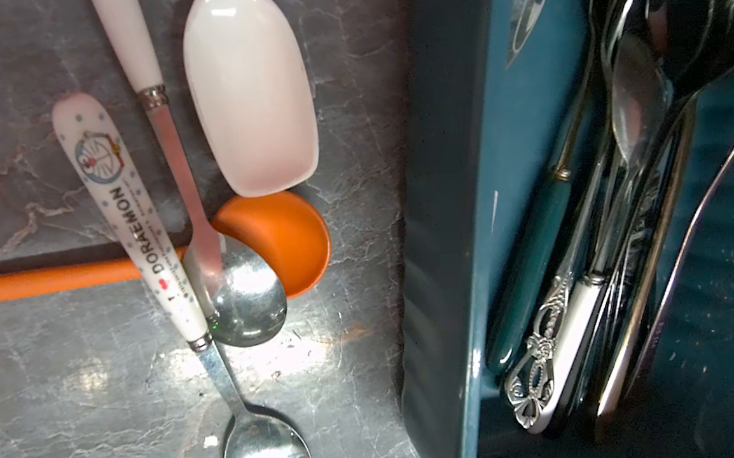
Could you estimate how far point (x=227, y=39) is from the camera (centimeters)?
13.5 cm
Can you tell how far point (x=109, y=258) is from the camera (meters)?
0.140 m
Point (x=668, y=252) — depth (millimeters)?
231 mm
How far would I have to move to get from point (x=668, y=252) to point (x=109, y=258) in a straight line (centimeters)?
24.8 cm
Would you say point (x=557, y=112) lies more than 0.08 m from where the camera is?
yes
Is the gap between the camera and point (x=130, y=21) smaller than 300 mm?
yes
